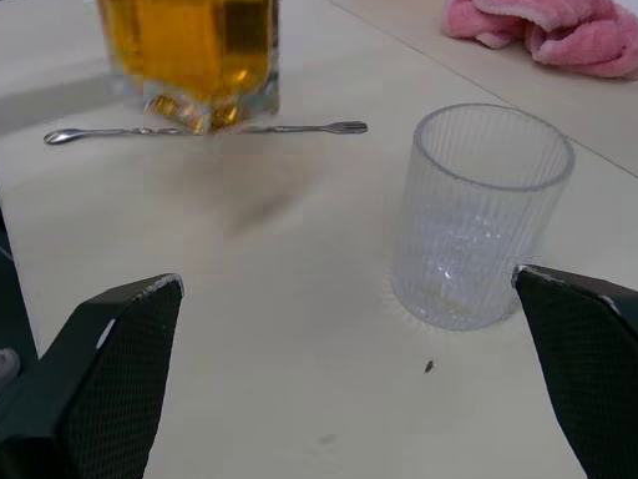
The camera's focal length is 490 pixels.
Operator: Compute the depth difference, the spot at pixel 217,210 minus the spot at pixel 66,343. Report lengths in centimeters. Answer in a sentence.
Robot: The spot at pixel 217,210 is 25.4 centimeters farther back.
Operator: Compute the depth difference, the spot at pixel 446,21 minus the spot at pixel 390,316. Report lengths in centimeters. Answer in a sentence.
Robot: The spot at pixel 446,21 is 24.6 centimeters farther back.
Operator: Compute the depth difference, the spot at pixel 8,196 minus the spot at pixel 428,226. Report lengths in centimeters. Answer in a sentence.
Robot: The spot at pixel 8,196 is 9.6 centimeters farther back.
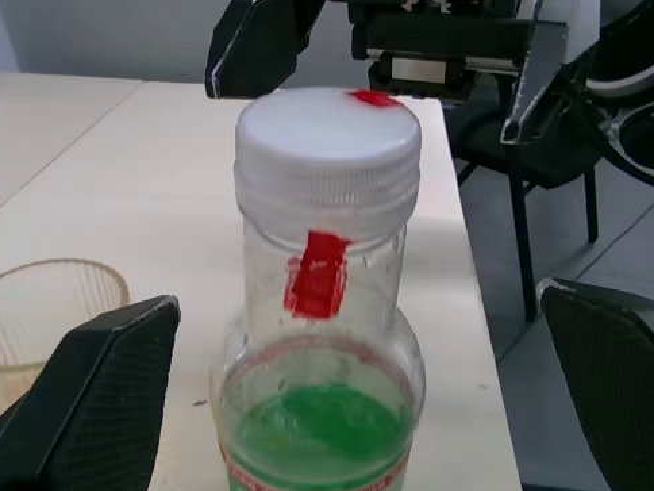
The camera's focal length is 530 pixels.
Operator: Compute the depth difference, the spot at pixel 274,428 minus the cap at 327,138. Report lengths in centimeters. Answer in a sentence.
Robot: The spot at pixel 274,428 is 3.5 centimeters farther back.
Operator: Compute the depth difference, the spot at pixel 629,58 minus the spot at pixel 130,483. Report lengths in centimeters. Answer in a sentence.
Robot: The spot at pixel 629,58 is 21.2 centimeters farther back.
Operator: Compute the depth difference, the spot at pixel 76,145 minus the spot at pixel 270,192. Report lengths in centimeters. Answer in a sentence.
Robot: The spot at pixel 76,145 is 43.1 centimeters farther back.
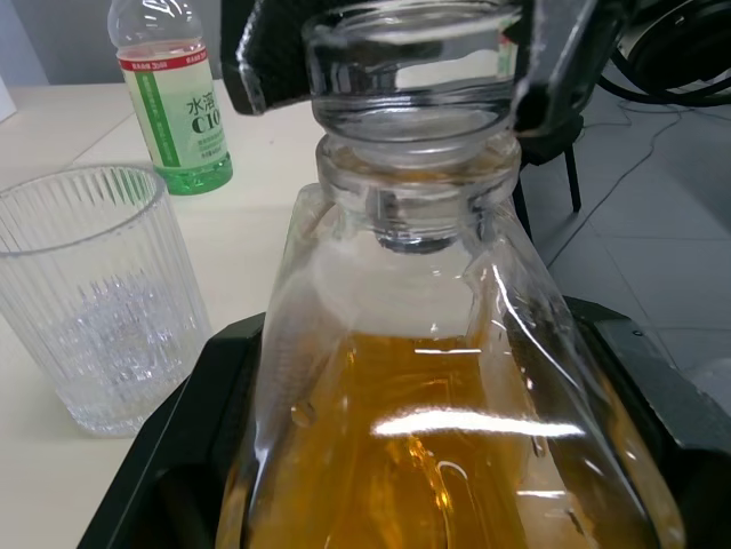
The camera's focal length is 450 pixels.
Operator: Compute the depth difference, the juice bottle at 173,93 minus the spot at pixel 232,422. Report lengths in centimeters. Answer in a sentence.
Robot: The juice bottle at 173,93 is 25.9 centimeters farther back.
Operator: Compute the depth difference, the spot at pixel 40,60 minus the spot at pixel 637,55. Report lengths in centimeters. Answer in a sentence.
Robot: The spot at pixel 40,60 is 48.7 centimeters farther back.
